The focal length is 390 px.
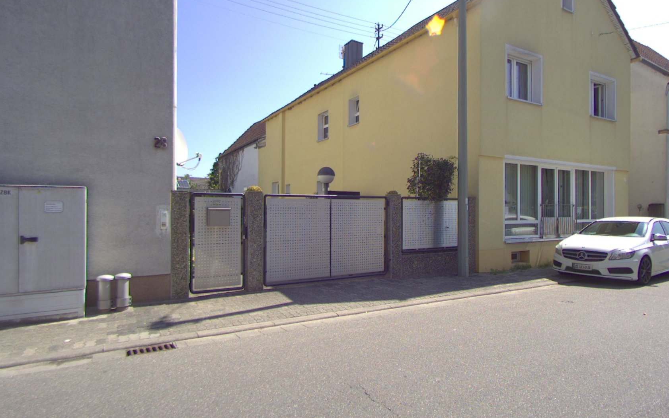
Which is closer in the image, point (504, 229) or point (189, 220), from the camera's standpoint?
point (189, 220)

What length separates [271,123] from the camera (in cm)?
2226

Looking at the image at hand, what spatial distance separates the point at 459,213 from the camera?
363 inches

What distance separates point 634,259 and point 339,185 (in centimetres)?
994

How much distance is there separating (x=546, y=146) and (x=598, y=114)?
2899 millimetres

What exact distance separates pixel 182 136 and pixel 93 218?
3.07 metres

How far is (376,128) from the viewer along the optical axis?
44.3 ft

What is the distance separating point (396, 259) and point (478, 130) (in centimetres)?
392

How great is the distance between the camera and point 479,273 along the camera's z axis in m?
9.29

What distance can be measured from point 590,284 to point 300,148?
13549 mm

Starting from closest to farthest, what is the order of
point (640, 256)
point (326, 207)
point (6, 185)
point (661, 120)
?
point (6, 185), point (326, 207), point (640, 256), point (661, 120)

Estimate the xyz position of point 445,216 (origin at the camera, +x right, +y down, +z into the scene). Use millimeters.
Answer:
(3010, 206, 10693)

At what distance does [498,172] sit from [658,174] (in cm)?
1010

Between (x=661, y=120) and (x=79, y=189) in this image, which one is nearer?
(x=79, y=189)

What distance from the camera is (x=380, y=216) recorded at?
28.3ft

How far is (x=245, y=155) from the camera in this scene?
2654cm

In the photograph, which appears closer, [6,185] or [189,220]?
[6,185]

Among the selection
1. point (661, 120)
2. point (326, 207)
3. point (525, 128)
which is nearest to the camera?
point (326, 207)

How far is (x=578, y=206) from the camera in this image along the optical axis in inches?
512

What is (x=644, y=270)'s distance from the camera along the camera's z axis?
863cm

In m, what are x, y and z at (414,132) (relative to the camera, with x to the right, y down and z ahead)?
(2.40, -2.23, 11.84)

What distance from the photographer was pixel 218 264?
269 inches

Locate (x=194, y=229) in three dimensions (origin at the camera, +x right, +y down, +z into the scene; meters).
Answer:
(-2.37, 0.34, 6.62)
